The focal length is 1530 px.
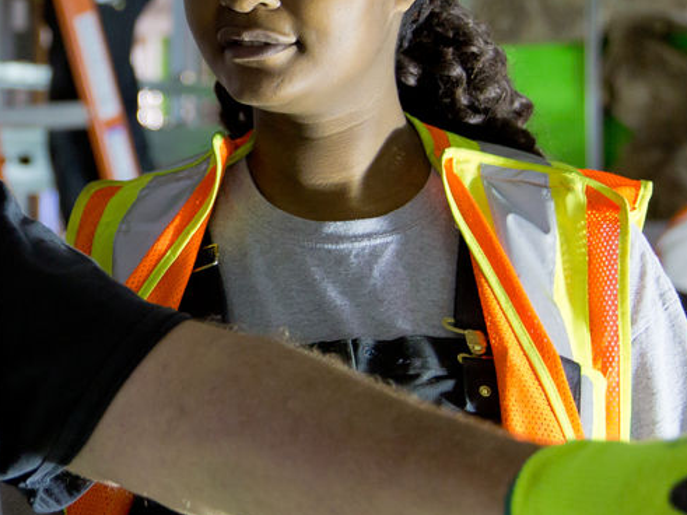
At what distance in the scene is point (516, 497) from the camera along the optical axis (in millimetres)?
1212

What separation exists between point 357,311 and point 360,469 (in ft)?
1.76

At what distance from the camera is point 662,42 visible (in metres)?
7.91

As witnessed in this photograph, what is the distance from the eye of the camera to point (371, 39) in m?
1.99

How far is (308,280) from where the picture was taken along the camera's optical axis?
190 centimetres

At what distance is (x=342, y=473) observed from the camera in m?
1.35

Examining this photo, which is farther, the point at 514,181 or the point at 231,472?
the point at 514,181

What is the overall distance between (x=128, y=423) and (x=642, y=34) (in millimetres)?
6819

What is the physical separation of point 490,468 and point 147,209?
2.82 feet

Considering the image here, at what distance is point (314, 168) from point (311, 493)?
71 centimetres

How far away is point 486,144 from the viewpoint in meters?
2.08

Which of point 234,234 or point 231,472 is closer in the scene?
point 231,472

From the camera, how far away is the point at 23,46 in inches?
267

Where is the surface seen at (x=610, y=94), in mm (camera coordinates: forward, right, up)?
(8029, 1349, 835)

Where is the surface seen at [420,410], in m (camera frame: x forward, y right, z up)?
(1.35, 0.06, -0.13)

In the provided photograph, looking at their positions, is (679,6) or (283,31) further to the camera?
(679,6)

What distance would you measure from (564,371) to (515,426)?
10cm

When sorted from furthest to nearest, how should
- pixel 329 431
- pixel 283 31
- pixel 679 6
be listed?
pixel 679 6
pixel 283 31
pixel 329 431

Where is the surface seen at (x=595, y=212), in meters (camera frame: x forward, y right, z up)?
(1.93, 0.31, 0.06)

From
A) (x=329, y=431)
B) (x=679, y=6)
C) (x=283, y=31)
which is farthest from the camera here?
(x=679, y=6)

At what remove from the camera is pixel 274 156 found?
2.04 metres

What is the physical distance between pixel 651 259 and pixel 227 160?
0.57m

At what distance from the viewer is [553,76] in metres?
8.31
